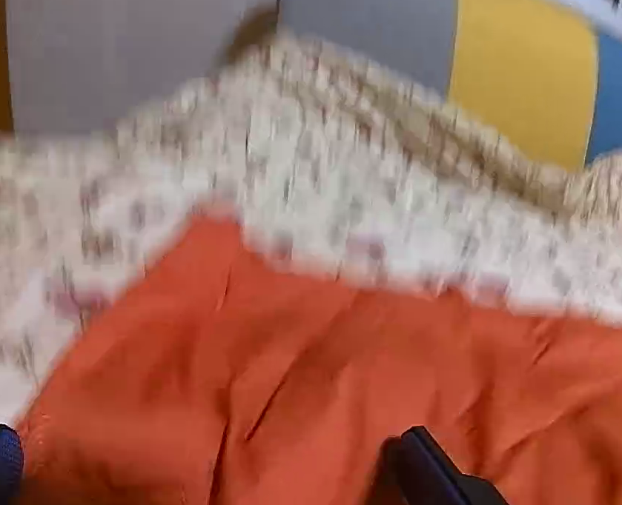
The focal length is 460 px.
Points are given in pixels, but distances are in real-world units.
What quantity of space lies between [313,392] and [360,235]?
0.222 m

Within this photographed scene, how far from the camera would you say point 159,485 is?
0.096 meters

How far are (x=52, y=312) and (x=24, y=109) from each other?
1.498 m

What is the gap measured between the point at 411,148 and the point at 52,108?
3.820ft

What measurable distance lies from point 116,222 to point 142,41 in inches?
45.75

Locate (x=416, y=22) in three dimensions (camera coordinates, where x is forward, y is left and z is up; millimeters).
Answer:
(862, -242, 481)

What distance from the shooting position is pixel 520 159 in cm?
85.4

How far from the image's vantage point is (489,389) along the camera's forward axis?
134 mm

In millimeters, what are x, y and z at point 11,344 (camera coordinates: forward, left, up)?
(176, 138, -41)

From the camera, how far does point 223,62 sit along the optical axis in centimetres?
122.2

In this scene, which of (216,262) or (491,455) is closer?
(491,455)

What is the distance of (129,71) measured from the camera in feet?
4.081

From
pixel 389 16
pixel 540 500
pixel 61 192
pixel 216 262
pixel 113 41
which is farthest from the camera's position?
pixel 113 41

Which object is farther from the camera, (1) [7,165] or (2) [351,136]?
(2) [351,136]

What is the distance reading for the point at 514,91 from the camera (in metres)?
0.887

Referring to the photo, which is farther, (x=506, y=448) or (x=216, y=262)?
(x=216, y=262)

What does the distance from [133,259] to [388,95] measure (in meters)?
0.747

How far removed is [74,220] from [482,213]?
0.493 metres

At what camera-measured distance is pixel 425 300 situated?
0.176m

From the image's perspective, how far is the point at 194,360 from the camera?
0.131 meters

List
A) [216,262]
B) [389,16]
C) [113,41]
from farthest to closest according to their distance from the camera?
1. [113,41]
2. [389,16]
3. [216,262]

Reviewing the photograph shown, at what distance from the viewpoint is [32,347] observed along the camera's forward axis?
0.586 feet

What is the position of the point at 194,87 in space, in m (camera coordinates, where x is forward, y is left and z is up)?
(0.691, 0.176, 0.271)
